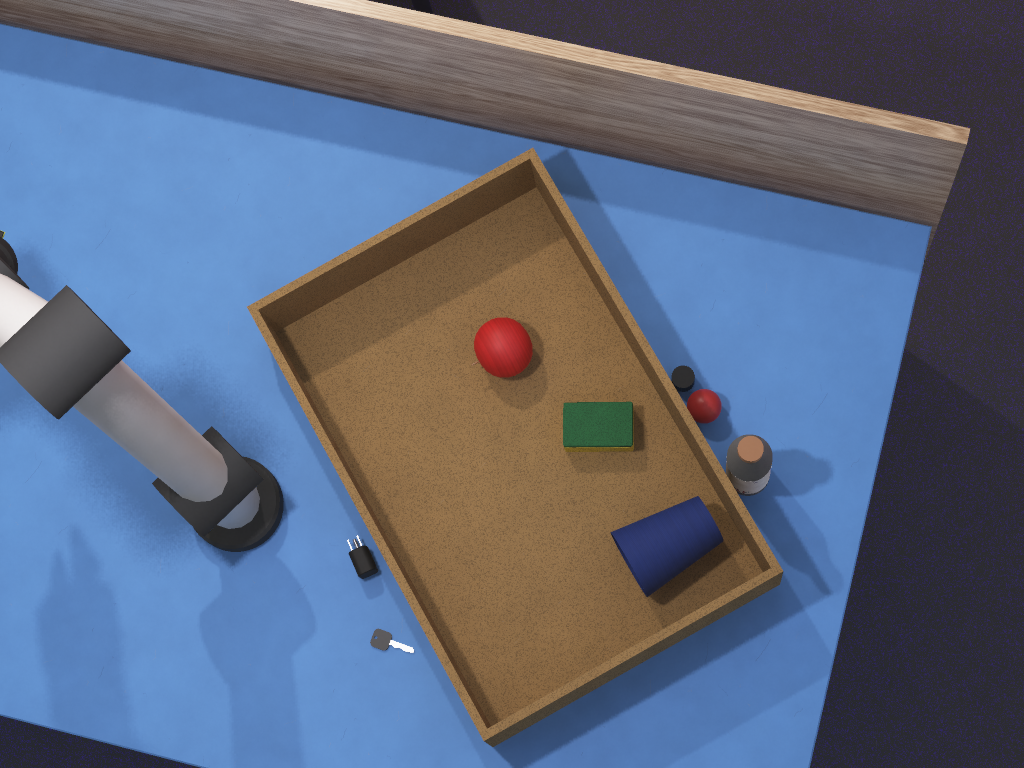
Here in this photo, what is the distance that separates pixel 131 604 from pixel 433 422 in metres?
0.44

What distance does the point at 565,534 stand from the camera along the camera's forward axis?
9.225 ft

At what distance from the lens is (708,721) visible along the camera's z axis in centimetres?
275.2

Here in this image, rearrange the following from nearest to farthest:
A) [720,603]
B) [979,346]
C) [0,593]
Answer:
[720,603], [0,593], [979,346]

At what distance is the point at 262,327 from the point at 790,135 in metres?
0.68

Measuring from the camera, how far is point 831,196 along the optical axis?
2946 millimetres

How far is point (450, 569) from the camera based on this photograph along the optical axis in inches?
110.78

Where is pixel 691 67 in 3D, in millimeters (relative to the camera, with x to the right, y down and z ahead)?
(297, -523, 3785)

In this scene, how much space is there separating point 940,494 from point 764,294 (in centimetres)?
87.0

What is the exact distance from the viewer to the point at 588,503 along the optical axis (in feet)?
9.24

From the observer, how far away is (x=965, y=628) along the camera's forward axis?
3552 millimetres

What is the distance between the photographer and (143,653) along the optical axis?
9.268 feet

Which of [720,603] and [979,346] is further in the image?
[979,346]

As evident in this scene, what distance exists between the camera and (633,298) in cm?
287.2

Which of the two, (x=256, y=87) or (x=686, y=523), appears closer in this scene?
(x=686, y=523)

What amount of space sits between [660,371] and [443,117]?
53.1 centimetres

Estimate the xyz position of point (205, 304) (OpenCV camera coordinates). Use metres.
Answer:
(-0.390, -0.101, 2.916)
